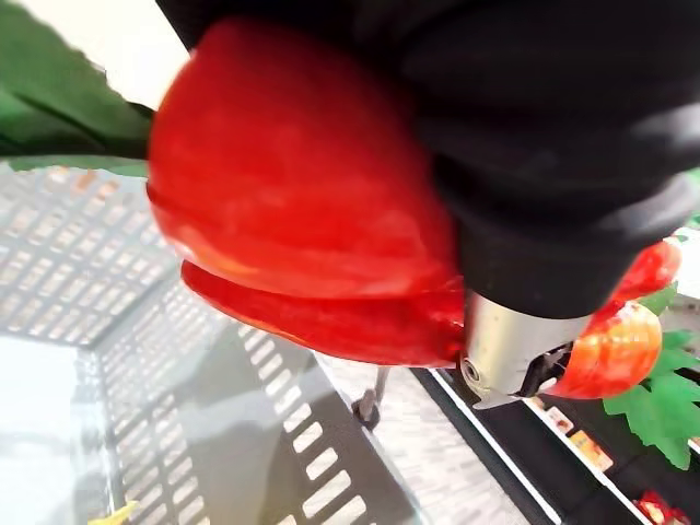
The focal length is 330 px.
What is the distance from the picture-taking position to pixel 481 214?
0.210 ft

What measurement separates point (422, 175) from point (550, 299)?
0.129 ft

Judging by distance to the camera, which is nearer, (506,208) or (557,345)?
(506,208)

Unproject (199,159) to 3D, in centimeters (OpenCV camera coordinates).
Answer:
(-3.4, -2.4, 7.0)

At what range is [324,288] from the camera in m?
0.080

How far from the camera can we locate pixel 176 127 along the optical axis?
2.80 inches

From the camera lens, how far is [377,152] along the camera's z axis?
0.070m

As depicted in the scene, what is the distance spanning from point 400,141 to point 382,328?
0.059 meters

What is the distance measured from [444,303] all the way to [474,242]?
0.042 metres

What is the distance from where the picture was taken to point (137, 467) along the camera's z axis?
0.249m

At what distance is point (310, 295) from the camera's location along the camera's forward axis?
3.33 inches

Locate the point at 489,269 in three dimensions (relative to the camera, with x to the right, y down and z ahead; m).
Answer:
(0.029, -0.001, 0.075)

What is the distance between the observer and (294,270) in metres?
0.076

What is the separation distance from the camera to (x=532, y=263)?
0.221 feet

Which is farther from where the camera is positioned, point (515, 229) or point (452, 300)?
point (452, 300)

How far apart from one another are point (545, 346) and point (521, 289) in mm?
24

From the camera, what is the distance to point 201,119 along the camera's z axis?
0.069m

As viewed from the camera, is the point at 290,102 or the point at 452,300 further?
the point at 452,300

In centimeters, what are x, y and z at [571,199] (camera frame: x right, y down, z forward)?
(3.6, -1.2, 5.6)

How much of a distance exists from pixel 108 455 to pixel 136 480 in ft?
0.126

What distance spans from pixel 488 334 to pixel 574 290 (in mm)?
25
